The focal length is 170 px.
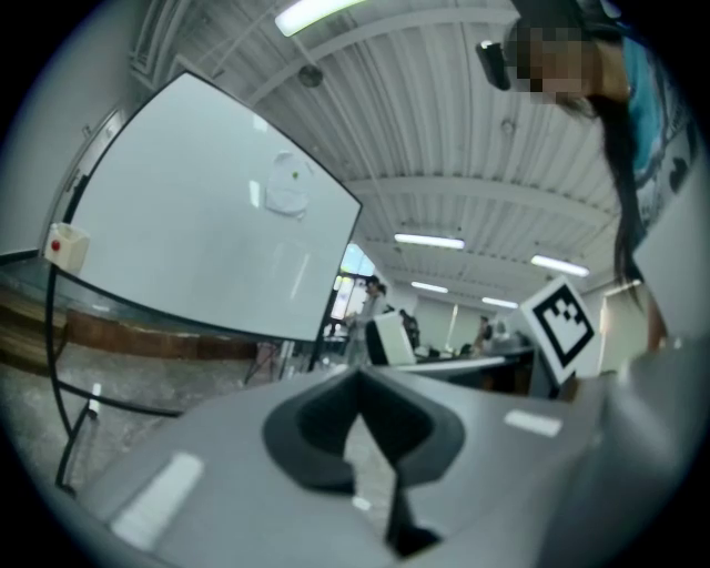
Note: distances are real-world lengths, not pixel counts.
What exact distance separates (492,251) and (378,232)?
8.287 feet

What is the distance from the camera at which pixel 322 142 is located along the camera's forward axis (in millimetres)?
1804

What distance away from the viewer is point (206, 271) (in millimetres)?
490

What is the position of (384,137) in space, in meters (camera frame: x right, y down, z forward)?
(0.305, -1.670, 1.532)

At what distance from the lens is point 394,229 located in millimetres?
3422

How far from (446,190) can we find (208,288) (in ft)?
7.908

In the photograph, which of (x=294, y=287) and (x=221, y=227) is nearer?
(x=221, y=227)

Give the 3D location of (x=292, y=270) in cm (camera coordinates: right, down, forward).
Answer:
(-30.4, -6.3, 75.0)

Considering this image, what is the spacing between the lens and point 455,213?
7.761 feet

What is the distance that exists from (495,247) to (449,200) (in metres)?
1.594

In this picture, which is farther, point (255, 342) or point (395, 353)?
point (255, 342)

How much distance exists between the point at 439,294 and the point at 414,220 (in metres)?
2.521

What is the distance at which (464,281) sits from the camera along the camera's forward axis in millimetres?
4222

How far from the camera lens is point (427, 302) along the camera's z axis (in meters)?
4.590

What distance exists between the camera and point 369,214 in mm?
3246

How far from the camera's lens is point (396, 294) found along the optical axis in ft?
14.827

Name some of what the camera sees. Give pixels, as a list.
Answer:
- whiteboard (190,223)

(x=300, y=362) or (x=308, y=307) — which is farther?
(x=300, y=362)
